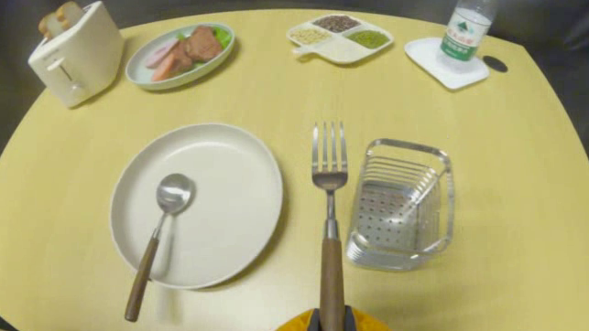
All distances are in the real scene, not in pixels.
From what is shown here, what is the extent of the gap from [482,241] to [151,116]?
19.39 inches

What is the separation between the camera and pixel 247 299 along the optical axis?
26.4cm

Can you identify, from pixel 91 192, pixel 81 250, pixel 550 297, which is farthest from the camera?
pixel 91 192

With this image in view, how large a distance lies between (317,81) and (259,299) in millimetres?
349

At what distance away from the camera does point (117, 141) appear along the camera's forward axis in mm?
406

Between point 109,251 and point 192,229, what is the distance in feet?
0.41

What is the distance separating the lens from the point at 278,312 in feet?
0.83

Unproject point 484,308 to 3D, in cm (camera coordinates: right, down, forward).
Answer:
(19.4, 16.7, 23.1)

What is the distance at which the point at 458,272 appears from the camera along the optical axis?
258mm

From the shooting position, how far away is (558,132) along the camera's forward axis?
0.36 meters

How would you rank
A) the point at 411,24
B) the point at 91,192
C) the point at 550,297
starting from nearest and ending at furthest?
the point at 550,297 → the point at 91,192 → the point at 411,24

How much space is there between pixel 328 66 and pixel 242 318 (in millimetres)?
425

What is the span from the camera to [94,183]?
36.4 centimetres

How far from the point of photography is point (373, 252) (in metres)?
0.23

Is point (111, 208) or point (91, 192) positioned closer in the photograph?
point (111, 208)

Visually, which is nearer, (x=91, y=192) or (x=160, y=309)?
(x=160, y=309)

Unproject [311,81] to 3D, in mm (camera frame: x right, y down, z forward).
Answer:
(23, -146, 440)

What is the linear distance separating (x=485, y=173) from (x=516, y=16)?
52.8 centimetres

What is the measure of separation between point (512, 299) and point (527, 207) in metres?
0.14

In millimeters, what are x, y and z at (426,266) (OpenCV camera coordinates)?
(133, 116, 267)

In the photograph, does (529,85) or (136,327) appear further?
(529,85)

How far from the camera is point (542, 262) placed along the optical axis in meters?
0.25

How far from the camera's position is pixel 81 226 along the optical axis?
1.072ft
